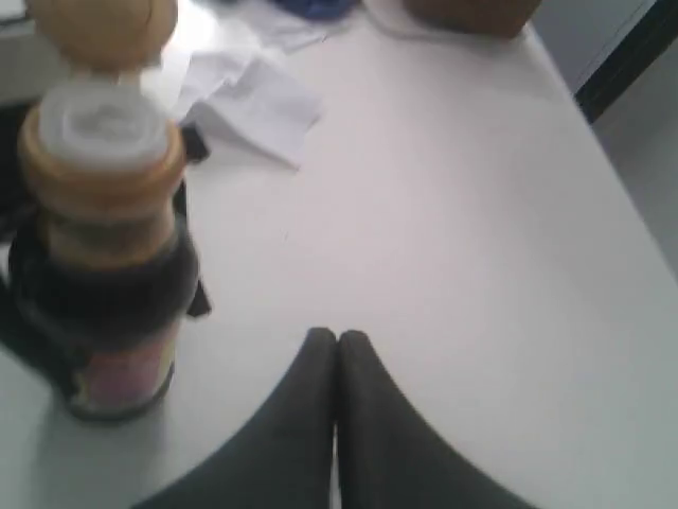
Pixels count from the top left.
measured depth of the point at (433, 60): 59.9 cm
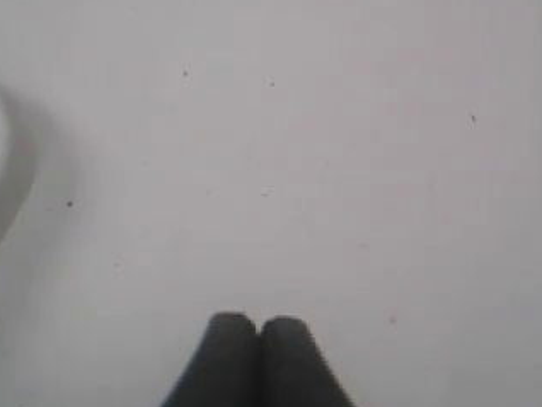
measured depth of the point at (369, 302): 26.0 cm
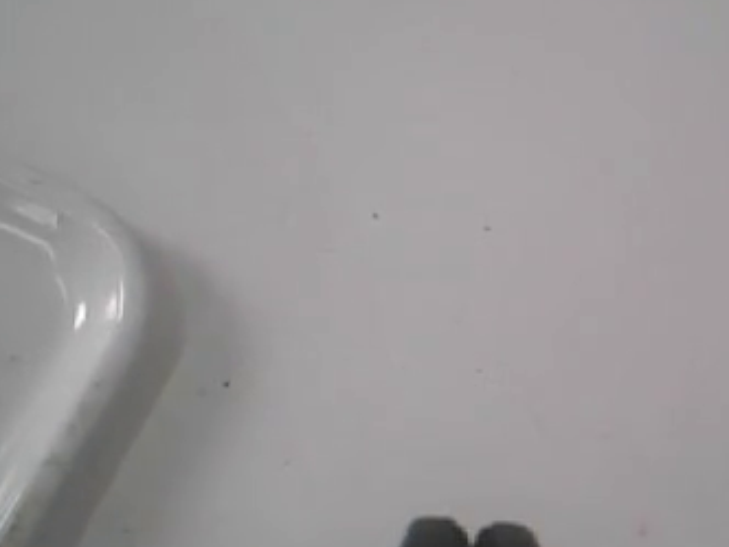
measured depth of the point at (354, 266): 27.0 cm
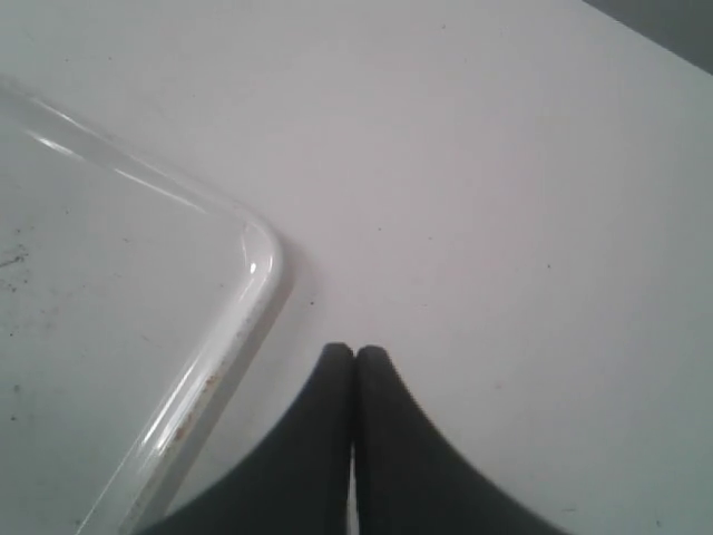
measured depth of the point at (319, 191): 30.2 cm
